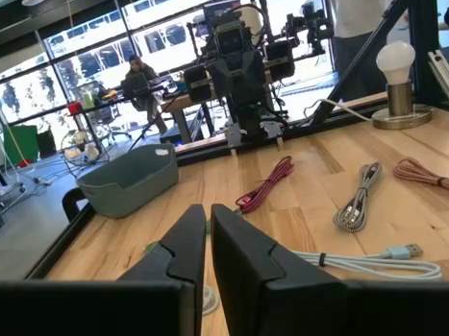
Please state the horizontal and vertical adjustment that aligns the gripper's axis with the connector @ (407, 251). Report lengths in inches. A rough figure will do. Move the gripper 9 inches to the right and 5 inches down.
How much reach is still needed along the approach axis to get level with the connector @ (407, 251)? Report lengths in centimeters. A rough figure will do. 17 centimeters or so.
